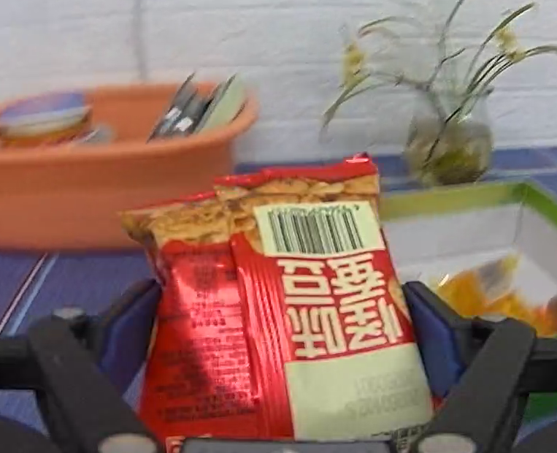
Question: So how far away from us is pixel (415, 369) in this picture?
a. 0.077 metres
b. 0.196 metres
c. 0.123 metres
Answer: c. 0.123 metres

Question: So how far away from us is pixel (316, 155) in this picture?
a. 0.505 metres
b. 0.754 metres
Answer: b. 0.754 metres

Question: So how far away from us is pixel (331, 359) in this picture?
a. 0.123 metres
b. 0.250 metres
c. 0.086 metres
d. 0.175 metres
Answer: a. 0.123 metres

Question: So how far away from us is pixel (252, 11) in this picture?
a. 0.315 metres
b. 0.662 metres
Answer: b. 0.662 metres

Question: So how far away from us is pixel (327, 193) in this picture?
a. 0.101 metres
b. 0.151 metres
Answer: b. 0.151 metres

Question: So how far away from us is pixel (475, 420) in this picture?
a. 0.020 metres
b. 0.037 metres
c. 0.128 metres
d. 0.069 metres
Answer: d. 0.069 metres

